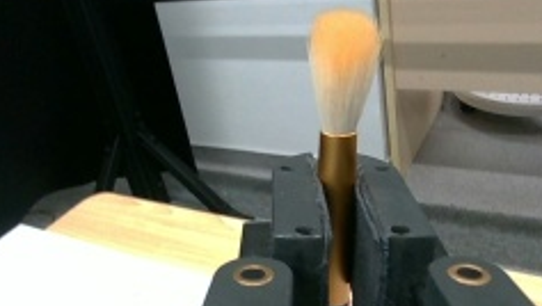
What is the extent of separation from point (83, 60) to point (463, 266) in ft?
5.010

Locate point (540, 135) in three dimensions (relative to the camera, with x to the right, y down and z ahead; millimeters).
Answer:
(914, -58, 1650)

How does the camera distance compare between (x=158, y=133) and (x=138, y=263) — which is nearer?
(x=138, y=263)

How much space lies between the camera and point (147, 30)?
145.3 centimetres

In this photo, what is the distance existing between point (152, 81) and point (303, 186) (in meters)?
1.503

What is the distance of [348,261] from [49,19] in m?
1.539

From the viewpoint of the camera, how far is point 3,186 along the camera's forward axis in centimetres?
138.8

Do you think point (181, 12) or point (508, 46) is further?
point (181, 12)

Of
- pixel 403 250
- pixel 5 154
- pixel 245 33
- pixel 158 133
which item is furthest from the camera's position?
pixel 158 133

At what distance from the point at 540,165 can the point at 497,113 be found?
0.265 meters

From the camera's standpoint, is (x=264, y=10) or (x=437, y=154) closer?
(x=264, y=10)

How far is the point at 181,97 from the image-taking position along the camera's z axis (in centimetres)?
178.3

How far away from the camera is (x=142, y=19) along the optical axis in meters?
1.436

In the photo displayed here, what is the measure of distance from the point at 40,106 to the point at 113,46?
0.888 ft

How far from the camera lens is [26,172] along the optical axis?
1437 millimetres

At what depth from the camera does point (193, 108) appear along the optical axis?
1.780 metres

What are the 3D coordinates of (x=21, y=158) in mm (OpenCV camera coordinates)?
(-700, 17, 1416)

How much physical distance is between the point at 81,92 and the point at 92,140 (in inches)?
6.21

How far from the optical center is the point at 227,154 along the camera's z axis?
1.823m

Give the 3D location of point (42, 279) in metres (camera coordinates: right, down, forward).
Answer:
(-0.203, 0.113, 0.444)

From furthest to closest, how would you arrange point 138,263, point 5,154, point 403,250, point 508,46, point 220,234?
point 5,154 > point 508,46 > point 220,234 > point 138,263 > point 403,250

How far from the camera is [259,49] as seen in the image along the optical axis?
4.997 ft

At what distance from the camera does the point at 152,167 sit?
1.634m
